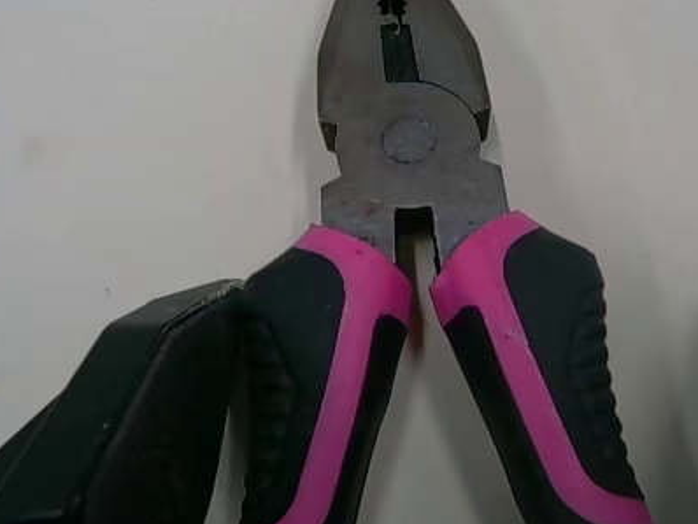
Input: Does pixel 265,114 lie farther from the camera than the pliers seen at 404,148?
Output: yes
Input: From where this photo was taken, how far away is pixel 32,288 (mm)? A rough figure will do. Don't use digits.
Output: one hundred thirteen millimetres
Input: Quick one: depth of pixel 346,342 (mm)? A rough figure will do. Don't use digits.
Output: eighty-four millimetres
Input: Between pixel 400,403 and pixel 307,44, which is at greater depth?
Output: pixel 307,44
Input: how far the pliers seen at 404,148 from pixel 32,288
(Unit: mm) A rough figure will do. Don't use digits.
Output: sixty-two millimetres
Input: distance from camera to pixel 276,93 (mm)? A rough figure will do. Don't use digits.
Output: one hundred twenty-one millimetres
